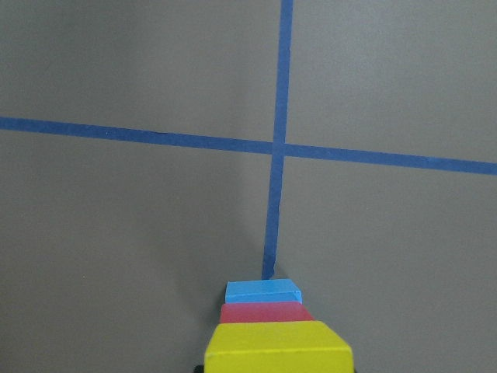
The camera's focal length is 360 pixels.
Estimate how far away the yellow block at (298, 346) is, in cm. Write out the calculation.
Physical size ≈ 5.6 cm
Edge pixels: (208, 346), (349, 346)
Apparent size = 349 − 208 = 141 px
Distance = focal length × physical size / apparent size = 360 × 5.6 / 141 = 14.3 cm
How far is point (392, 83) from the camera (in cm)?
29.6
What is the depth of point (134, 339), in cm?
27.3
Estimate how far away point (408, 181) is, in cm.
29.0
